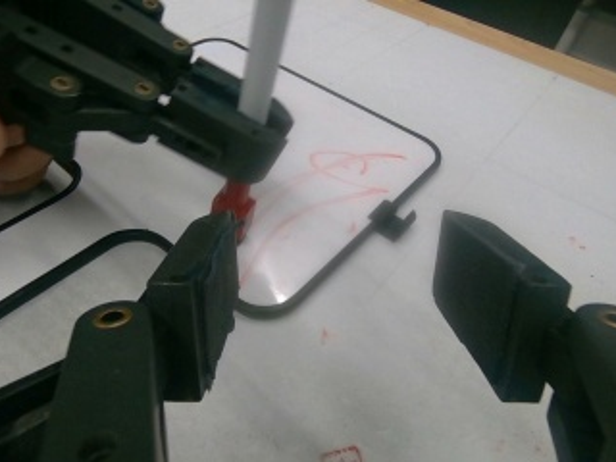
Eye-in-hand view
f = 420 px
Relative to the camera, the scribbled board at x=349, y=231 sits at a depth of 8.0 in.
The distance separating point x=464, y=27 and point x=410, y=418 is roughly 16.4 in.
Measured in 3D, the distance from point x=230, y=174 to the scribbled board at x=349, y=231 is 3.0 in.
